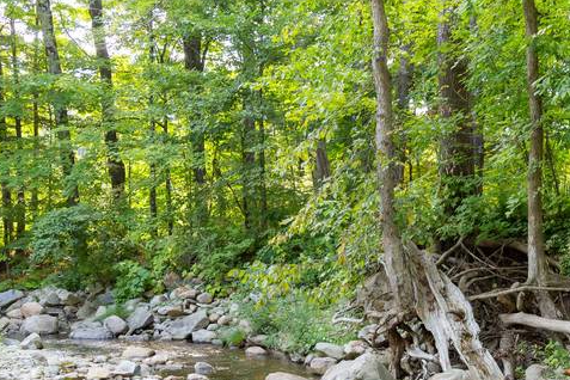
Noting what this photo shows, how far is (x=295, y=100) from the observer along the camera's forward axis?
9.14m

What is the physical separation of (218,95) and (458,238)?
27.6ft

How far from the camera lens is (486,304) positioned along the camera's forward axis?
30.1 feet

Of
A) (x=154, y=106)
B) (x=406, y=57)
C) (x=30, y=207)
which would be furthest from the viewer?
(x=30, y=207)

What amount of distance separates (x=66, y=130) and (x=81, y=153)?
1121 millimetres

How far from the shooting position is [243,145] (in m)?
17.7

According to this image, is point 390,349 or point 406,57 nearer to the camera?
point 390,349

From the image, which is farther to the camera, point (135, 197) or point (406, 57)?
point (135, 197)

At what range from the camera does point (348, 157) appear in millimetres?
8755

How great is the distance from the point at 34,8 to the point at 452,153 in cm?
1662

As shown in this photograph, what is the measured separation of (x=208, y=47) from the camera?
19.8 meters

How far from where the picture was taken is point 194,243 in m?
16.7

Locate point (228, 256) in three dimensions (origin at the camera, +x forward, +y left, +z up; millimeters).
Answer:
(15985, 1512, -1820)

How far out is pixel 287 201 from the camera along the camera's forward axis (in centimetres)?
1740

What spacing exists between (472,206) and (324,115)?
3.06 metres

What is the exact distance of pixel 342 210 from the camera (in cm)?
817

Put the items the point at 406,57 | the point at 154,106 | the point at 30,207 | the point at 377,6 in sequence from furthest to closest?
1. the point at 30,207
2. the point at 154,106
3. the point at 406,57
4. the point at 377,6

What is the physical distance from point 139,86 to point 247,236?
515cm

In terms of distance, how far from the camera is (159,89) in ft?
55.6

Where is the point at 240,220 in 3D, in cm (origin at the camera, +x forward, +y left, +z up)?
(1773, 131, -95)

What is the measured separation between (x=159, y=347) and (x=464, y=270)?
6687mm

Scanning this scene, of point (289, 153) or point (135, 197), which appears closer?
point (289, 153)

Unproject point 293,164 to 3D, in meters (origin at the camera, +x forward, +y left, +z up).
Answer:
(8.59, -0.12, 0.34)
